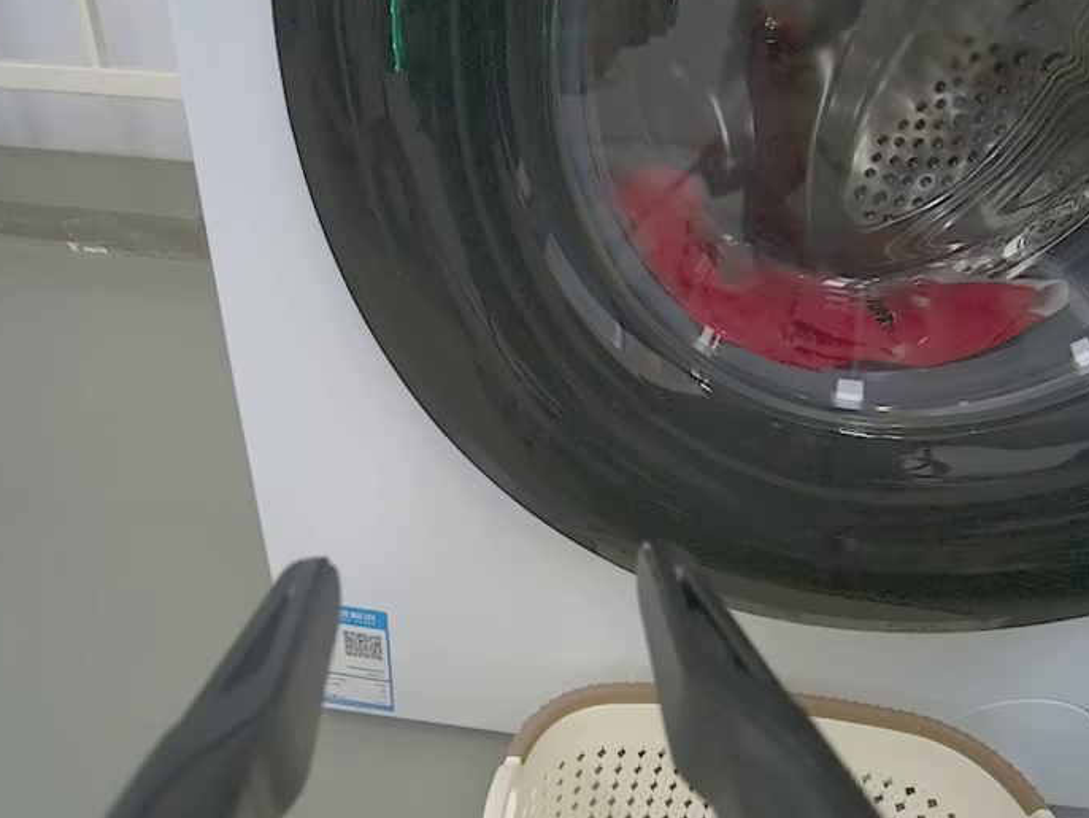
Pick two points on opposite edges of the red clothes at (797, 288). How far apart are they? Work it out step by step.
Actual span ≈ 16.8 cm
Edges: (637, 237), (988, 349)
Span in pixels = sqrt((988 - 637)^2 + (349 - 237)^2) = 368 px
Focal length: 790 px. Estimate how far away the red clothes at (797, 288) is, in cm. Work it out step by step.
Distance from the camera = focal length * actual span / span in pixels = 790 * 16.8 / 368 = 36.1 cm
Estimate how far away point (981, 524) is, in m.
0.333
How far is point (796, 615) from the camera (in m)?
0.370
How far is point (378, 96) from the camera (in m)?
0.266
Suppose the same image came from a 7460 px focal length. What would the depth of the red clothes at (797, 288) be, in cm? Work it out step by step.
Distance from the camera = focal length * actual span / span in pixels = 7460 * 16.8 / 368 = 340.6 cm
